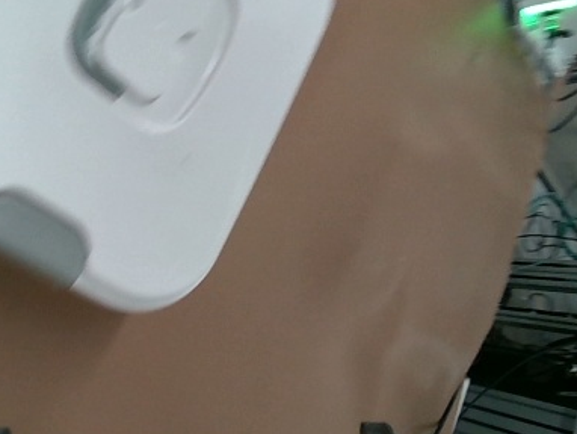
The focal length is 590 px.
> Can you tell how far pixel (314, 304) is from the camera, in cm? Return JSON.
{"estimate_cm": 68.1}
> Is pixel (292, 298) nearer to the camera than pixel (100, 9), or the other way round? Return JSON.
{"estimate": "pixel (100, 9)"}
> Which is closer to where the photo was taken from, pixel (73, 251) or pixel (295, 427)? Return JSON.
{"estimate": "pixel (73, 251)"}
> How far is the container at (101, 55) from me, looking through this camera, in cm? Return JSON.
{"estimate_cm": 34.4}
